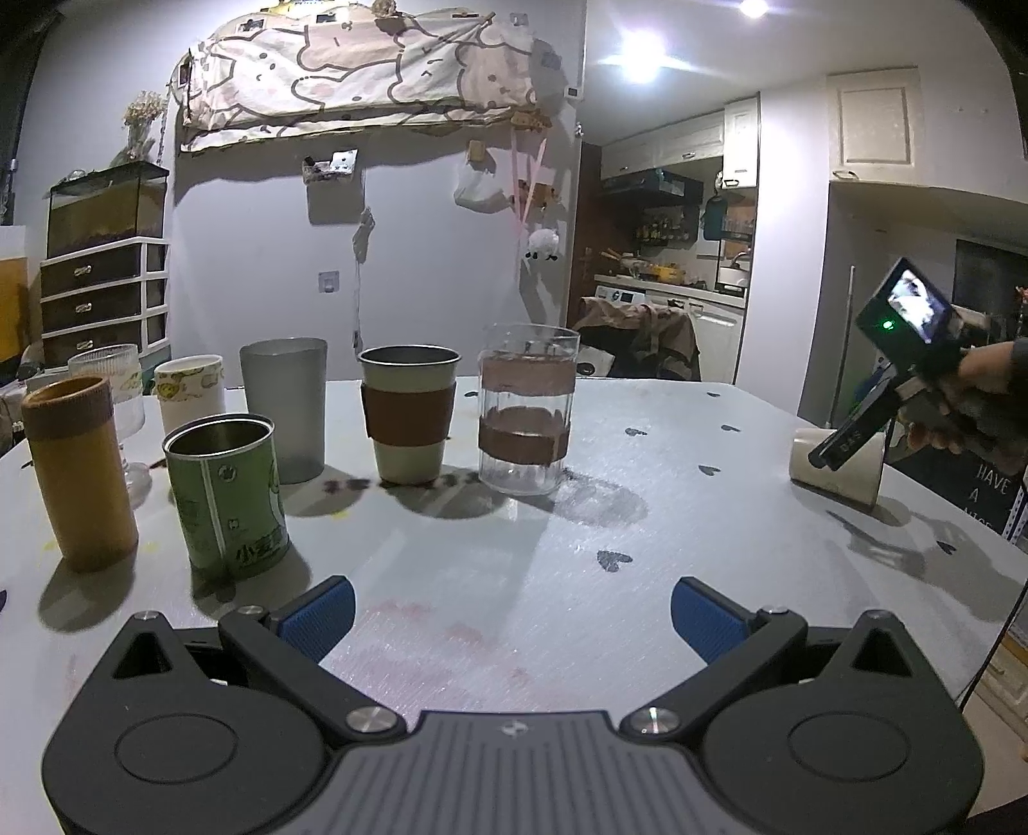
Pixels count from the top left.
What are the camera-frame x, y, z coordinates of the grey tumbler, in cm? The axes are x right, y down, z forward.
(-18.2, -4.7, 35.1)
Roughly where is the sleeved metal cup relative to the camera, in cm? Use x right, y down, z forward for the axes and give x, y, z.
(-7.9, -3.6, 36.8)
